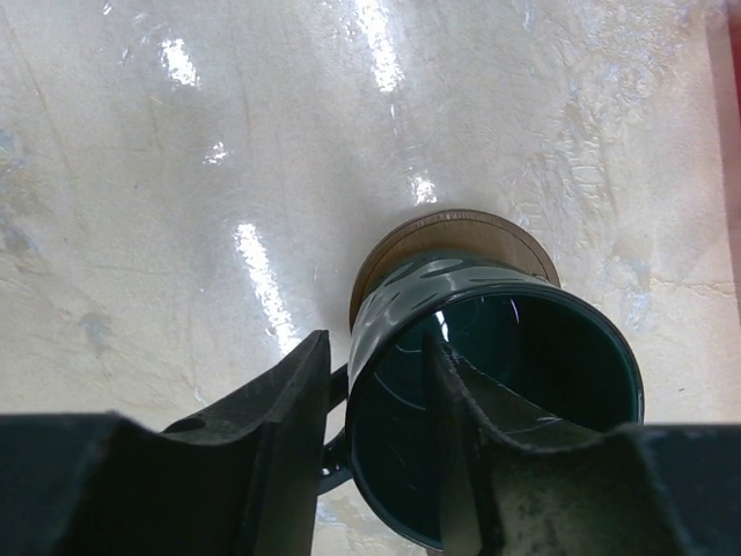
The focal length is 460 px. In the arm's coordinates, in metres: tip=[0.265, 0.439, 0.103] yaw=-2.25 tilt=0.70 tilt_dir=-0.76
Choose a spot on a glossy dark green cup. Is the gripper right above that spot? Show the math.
Glossy dark green cup: at (526, 333)
Spot straight below the gripper: (375, 339)
Offset right in the image ~ 0.071 m
Offset up in the image ~ -0.013 m
Image right, in the arm's axes = (cos(yaw), sin(yaw)) = (cos(-2.25), sin(-2.25)) = (-0.628, -0.778)
Image up, in the arm's axes = (-sin(yaw), cos(yaw)) = (0.778, -0.628)
Move = offset right * image right + offset up * image up = 0.071 * (-0.628, -0.778) + (-0.013) * (0.778, -0.628) = (-0.055, -0.047) m
Goal = tip + move = (0.265, 0.439) + (-0.055, -0.047) = (0.210, 0.392) m
Length of the move = sqrt((-0.055)**2 + (-0.047)**2) = 0.072 m
Lined up (within 0.02 m)? 0.072 >= 0.02, so no
